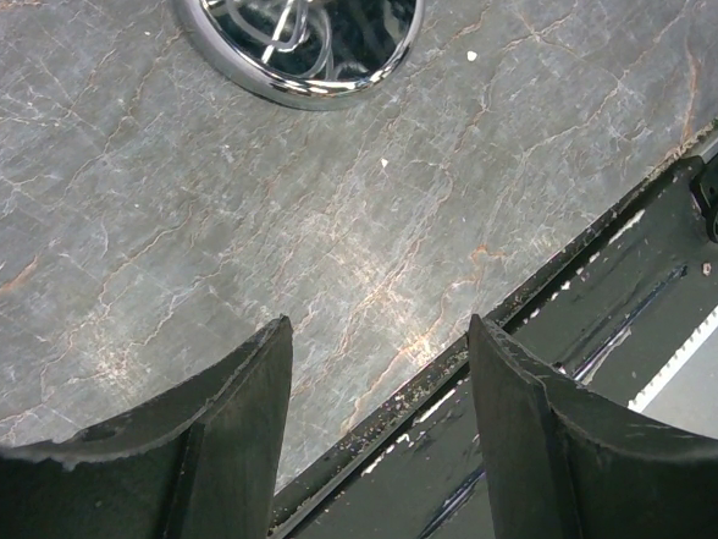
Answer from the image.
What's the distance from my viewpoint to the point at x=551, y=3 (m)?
Around 0.368 m.

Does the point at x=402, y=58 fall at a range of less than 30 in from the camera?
Yes.

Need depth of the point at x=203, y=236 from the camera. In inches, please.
Around 11.8 in.

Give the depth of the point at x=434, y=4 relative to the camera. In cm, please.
Around 33.9 cm.

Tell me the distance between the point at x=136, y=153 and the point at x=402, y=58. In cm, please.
Around 16.0 cm.

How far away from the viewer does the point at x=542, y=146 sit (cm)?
Around 36.9 cm.

